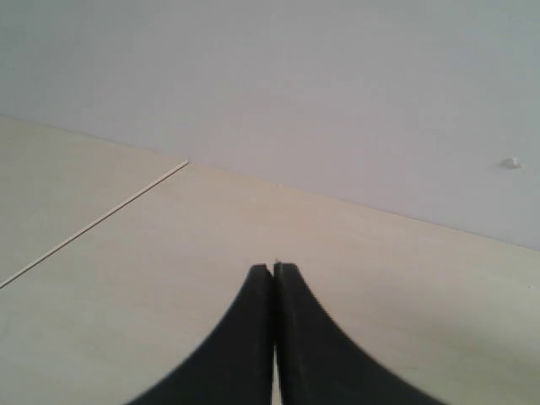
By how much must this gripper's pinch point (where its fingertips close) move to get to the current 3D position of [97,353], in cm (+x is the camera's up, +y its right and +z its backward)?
(-10.9, -14.3, -22.8)

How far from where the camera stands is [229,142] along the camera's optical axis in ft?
2.278

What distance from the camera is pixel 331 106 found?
2.005 feet

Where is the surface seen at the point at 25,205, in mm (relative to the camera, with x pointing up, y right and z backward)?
(-28, -312, -539)

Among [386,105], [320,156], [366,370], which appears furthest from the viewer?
[320,156]

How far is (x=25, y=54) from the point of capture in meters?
0.722

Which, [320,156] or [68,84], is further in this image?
[68,84]

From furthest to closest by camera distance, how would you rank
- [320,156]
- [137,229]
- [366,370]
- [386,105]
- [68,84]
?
[68,84] > [320,156] > [386,105] > [137,229] > [366,370]

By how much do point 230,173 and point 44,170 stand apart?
28.9cm

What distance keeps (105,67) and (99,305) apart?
43.7cm

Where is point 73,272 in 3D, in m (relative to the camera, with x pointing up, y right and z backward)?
(-0.092, -0.202, -0.434)

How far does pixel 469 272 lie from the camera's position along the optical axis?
0.545 meters

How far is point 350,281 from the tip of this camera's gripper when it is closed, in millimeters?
391

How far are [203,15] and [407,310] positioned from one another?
18.63 inches

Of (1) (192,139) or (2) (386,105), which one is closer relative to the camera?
(2) (386,105)

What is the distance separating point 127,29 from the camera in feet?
2.110

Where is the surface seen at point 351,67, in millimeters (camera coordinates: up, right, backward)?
(160, 115, -576)

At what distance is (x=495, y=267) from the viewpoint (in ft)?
1.855

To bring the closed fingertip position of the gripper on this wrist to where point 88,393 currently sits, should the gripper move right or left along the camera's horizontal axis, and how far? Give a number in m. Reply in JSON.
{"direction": "left", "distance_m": 0.137}

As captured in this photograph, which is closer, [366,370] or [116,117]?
[366,370]

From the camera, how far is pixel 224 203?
624mm

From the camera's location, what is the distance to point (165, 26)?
0.623m

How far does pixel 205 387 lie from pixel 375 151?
1.949 ft

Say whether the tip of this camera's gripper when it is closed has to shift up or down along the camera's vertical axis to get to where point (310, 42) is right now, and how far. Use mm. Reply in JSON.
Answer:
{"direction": "up", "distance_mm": 227}

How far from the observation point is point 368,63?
0.567 meters

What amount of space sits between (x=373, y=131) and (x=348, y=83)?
3.14 inches

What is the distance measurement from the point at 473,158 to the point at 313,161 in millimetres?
229
